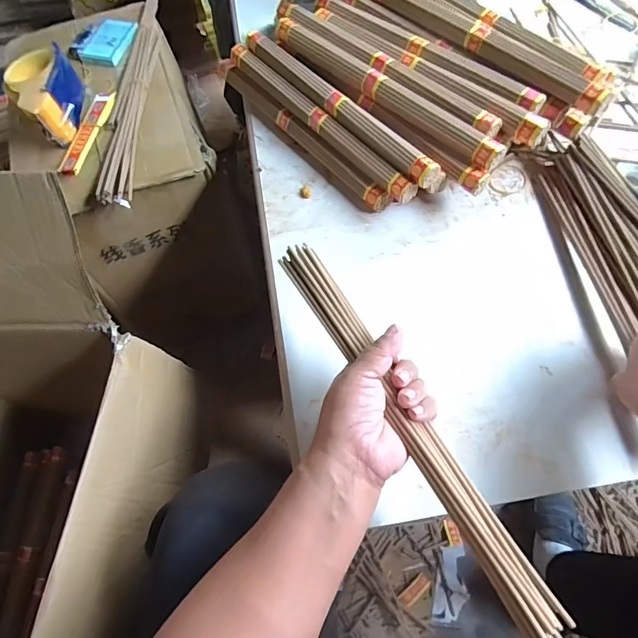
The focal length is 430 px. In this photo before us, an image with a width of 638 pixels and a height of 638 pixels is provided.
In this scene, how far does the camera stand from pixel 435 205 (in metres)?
0.486

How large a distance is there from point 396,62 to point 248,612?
1.751ft

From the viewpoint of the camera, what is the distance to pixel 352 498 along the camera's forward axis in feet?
0.928

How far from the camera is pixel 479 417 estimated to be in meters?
0.379

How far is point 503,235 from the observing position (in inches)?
18.38

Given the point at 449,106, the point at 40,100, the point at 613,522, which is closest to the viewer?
the point at 449,106

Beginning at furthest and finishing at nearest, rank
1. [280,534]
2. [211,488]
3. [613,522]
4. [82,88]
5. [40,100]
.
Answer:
[613,522] > [82,88] > [40,100] > [211,488] > [280,534]

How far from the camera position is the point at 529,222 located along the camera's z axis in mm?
470

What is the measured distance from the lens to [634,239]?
430 millimetres

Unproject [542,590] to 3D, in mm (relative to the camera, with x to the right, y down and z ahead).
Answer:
(132, 160, 255)

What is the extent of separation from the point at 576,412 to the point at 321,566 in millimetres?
257

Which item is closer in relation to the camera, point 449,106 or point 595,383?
point 595,383

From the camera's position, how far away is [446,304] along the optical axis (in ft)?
1.427

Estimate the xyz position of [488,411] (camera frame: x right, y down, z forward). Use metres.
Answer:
(0.150, 0.081, 0.382)

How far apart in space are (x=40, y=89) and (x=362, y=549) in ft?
2.678

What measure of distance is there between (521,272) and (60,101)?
61.5 cm

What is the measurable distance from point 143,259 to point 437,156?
0.476 m

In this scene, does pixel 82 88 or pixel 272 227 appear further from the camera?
pixel 82 88

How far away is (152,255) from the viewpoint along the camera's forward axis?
0.692 m

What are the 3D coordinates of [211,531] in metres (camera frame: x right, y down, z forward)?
(-0.080, 0.160, 0.323)

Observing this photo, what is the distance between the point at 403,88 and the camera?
47.4 cm

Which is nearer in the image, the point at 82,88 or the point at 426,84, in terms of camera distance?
the point at 426,84

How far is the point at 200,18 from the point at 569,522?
1.422m
